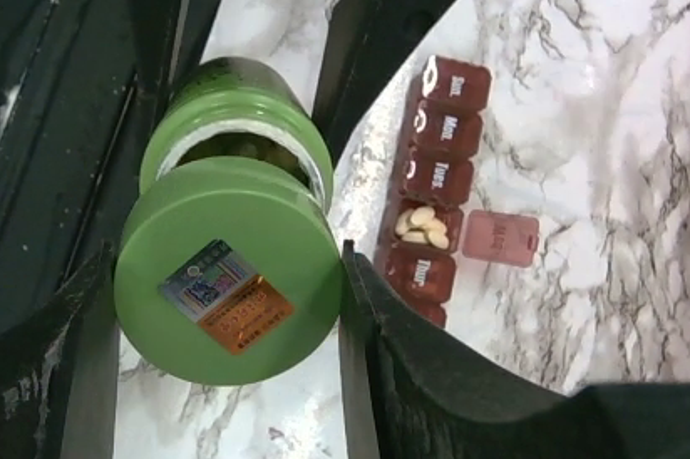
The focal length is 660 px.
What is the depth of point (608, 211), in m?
0.403
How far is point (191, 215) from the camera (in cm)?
13.0
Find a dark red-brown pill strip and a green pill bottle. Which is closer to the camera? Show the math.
Dark red-brown pill strip: at (501, 238), depth ≈ 36.2 cm
Green pill bottle: at (226, 282), depth ≈ 13.7 cm
Depths: 13.7 < 36.2
Answer: green pill bottle
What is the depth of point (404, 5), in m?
0.169
